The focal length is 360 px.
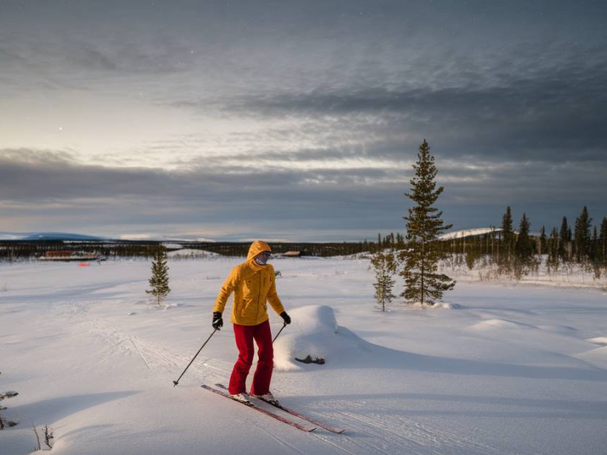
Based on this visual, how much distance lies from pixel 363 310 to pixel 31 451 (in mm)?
12548

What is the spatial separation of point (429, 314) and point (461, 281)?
18000mm

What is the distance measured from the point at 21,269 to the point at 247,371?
56076 millimetres

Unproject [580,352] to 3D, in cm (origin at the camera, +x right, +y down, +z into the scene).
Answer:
(616, 279, 823)

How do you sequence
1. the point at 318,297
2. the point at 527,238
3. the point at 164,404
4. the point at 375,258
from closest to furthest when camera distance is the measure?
the point at 164,404
the point at 375,258
the point at 318,297
the point at 527,238

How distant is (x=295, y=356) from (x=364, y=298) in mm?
13129

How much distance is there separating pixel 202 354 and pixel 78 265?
59912 millimetres

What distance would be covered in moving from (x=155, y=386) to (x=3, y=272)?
49732 mm

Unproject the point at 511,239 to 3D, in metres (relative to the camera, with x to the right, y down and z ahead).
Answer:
(33.06, 1.95, 58.67)

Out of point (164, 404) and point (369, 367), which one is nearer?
point (164, 404)

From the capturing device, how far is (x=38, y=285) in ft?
90.9

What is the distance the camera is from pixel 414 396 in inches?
211

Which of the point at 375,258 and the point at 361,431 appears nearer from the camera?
the point at 361,431

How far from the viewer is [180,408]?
4.80m

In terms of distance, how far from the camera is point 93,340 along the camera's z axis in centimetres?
982

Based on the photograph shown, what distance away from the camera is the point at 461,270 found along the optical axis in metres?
40.3

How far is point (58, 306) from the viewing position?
17.3m

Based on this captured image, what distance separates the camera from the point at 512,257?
45910mm

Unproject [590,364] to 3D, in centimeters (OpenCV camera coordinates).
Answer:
(556, 266, 719)

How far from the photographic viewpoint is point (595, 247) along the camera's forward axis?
2395 inches

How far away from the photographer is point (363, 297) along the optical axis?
1987 cm

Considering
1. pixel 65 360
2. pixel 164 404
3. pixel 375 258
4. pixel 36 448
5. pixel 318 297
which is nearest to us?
pixel 36 448

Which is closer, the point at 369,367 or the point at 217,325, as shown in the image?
the point at 217,325
